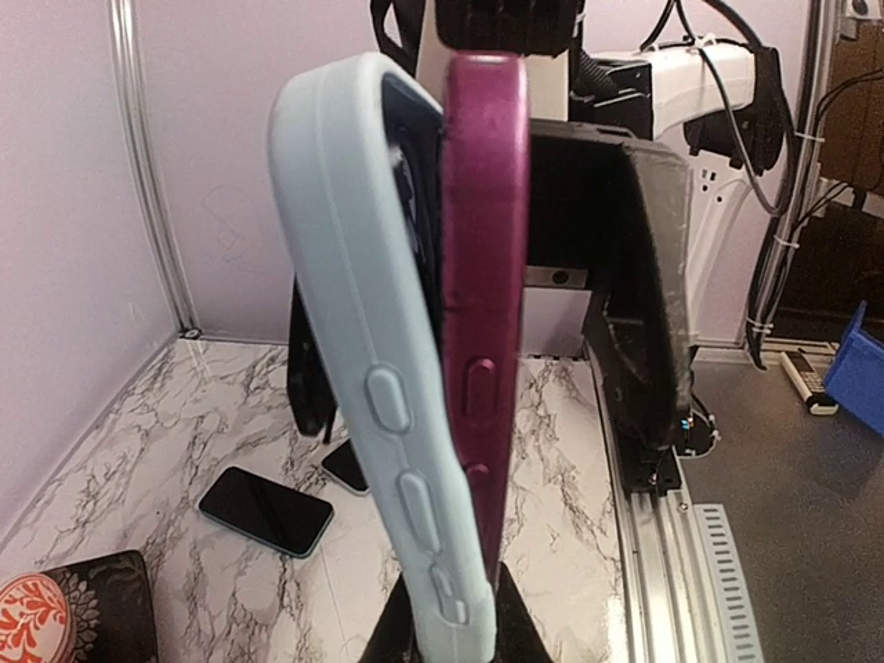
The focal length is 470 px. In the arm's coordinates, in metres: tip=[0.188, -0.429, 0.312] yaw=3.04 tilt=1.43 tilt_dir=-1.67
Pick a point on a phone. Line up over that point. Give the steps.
Phone: pixel (484, 276)
Spot straight below the gripper: (455, 583)
Offset right in the picture ~ 0.004 m
Offset up in the picture ~ -0.006 m, ignoring height (the point only appears above the landing spot because of the viewpoint)
Picture right, in the arm's axes = (cos(yaw), sin(yaw)) = (cos(3.04), sin(3.04)) = (-0.995, 0.101)
Picture up, in the arm's axes = (-sin(yaw), cos(yaw)) = (-0.101, -0.995)
Move = offset right * picture right + offset up * picture up = 0.004 * (-0.995, 0.101) + (-0.006) * (-0.101, -0.995) = (-0.003, 0.006) m
Target = tip + move = (0.188, -0.429) + (-0.003, 0.006) = (0.185, -0.423) m
Length of the move = sqrt((-0.003)**2 + 0.006**2) = 0.007 m
Already lined up (within 0.02 m)? 0.007 < 0.02, so yes
